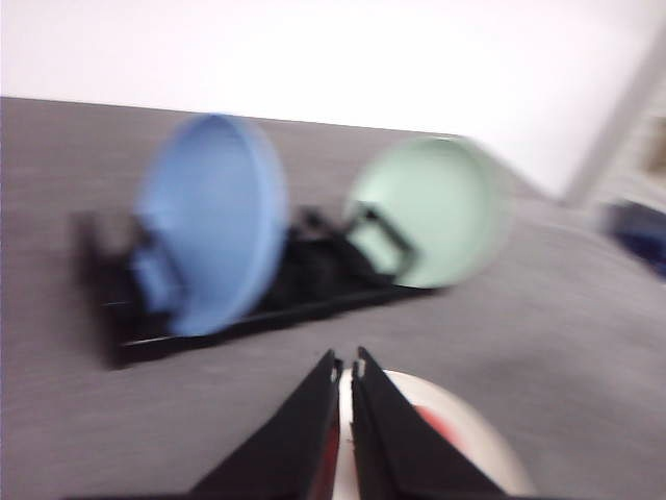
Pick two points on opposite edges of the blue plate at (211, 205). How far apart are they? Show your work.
True span: about 19.7 cm
Edges: (204, 334), (216, 115)
Span in the image = sqrt((216 - 204)^2 + (334 - 115)^2) = 219 px
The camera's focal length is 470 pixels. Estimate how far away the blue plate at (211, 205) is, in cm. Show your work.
Distance from the camera = focal length * true span / span in the image = 470 * 19.7 / 219 = 42.3 cm
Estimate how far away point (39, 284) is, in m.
0.437
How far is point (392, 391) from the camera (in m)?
0.097
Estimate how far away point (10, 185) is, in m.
0.526
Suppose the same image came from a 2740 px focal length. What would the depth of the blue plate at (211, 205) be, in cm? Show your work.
Distance from the camera = focal length * true span / span in the image = 2740 * 19.7 / 219 = 246.5 cm
